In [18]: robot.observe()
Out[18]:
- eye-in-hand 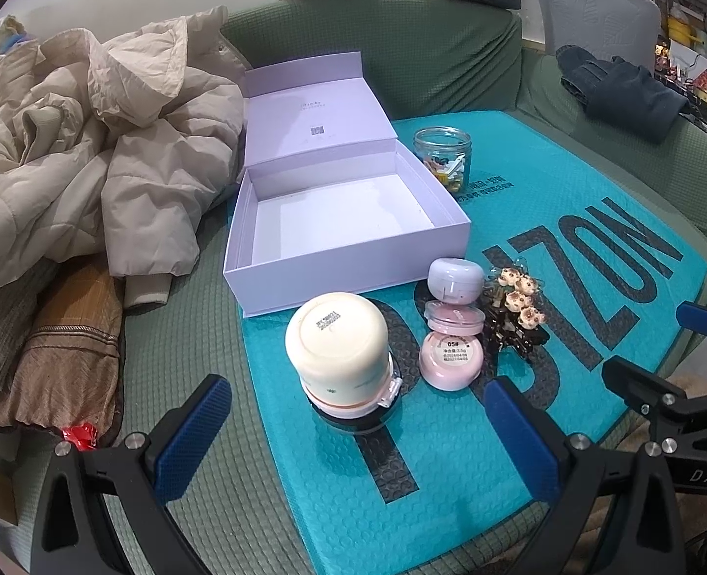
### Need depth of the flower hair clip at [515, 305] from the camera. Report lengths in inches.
8.5 inches

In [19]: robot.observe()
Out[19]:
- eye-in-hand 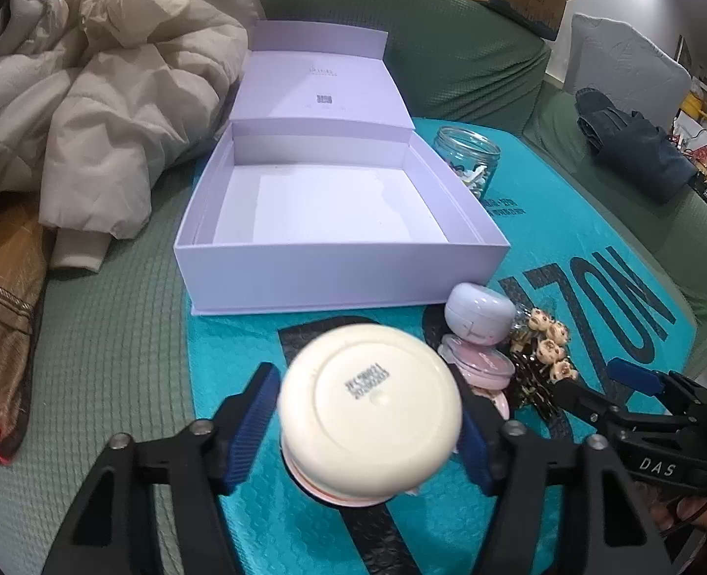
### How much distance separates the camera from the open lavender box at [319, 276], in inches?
7.1 inches

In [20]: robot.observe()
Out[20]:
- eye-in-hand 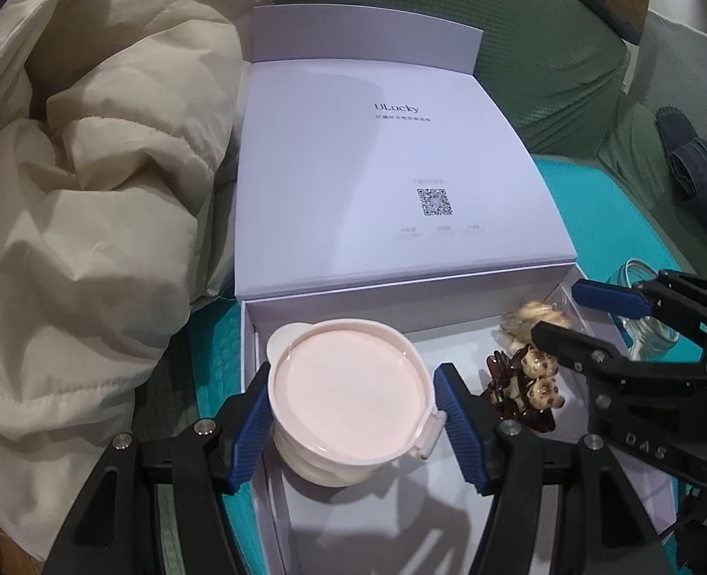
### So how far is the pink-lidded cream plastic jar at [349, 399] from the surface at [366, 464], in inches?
0.9 inches

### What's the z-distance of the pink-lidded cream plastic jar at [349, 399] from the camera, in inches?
3.7 inches

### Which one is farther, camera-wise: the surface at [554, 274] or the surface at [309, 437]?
the surface at [554, 274]

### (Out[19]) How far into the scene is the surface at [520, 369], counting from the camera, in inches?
7.0 inches

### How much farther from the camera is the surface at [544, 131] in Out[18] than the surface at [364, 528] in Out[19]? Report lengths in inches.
17.9 inches

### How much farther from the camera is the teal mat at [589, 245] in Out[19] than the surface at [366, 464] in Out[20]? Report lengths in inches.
10.4 inches

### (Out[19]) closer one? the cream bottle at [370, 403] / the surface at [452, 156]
the cream bottle at [370, 403]

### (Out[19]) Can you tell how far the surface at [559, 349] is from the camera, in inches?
6.7 inches

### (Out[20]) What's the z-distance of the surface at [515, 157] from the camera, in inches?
7.8 inches

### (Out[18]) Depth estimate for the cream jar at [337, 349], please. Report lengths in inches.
5.5 inches

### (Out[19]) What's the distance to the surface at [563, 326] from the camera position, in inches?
7.1 inches

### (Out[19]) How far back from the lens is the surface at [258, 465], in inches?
5.4 inches

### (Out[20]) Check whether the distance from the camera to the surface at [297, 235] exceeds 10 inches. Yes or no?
no

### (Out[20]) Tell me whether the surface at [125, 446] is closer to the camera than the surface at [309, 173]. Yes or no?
yes

